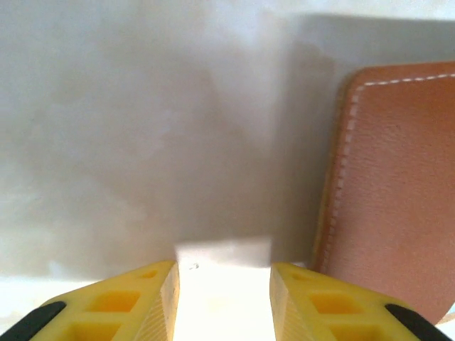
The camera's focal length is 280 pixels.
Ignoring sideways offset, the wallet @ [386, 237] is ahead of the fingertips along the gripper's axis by 0.5 cm.
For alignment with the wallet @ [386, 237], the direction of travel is right.
